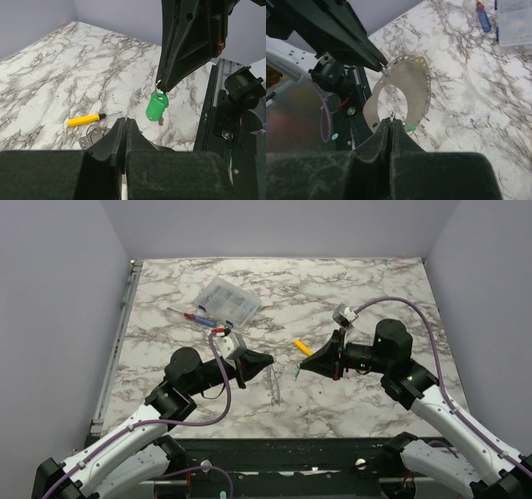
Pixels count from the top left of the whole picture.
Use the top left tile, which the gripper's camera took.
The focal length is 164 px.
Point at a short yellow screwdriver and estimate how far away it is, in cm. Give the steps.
Position in the image: (85, 120)
Edges: (68, 123), (122, 111)
Span in pixels = √((122 − 68)² + (123 − 111)²) = 55 px
Real span ≈ 14.8 cm
Depth = focal length × real span / span in pixels = 164 × 14.8 / 55 = 44.1 cm
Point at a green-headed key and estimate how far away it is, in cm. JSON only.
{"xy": [157, 107], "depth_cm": 20.3}
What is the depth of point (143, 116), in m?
0.47
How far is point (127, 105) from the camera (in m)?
0.49
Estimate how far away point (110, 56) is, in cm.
65.6
